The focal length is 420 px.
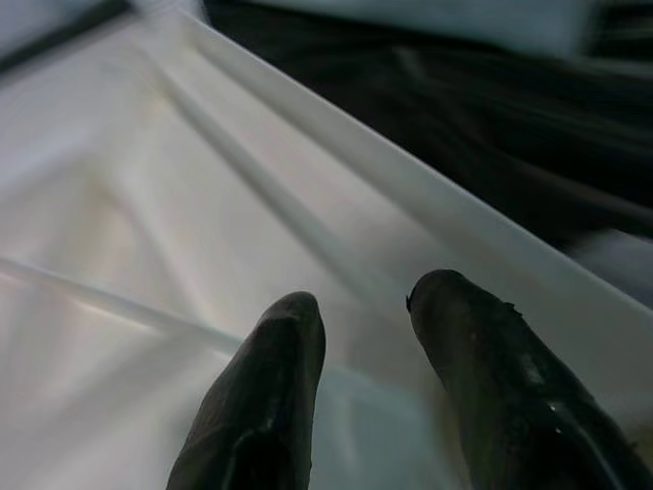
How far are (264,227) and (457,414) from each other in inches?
5.23

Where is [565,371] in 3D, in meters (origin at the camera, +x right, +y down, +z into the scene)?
(0.035, 0.019, 0.062)

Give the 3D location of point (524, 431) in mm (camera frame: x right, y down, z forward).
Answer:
(27, 26, 57)

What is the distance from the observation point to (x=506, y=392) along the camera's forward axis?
6.0 cm

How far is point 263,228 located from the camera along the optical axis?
0.619 ft

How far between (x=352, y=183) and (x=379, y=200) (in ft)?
0.06

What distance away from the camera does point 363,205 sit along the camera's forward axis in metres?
0.18

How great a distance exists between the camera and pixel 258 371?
0.07 meters

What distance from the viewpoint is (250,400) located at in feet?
0.20

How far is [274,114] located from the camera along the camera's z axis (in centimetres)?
22.2

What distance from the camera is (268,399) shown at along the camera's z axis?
0.06 metres

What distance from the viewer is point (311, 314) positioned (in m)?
0.08

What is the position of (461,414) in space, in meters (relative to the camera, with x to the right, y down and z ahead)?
(0.022, 0.029, 0.070)

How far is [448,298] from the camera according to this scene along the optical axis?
3.34 inches
